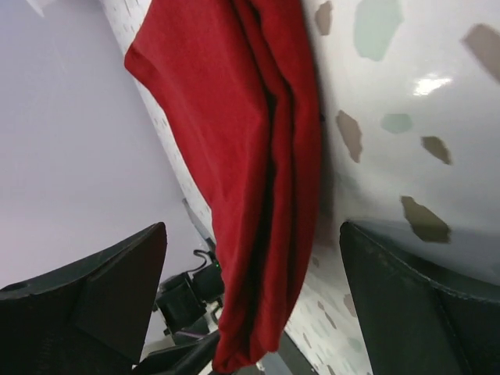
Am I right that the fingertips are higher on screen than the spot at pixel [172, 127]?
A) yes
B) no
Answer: B)
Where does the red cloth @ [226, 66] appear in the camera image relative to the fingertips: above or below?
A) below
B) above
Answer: B)
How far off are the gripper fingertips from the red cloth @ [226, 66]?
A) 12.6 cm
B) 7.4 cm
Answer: B)
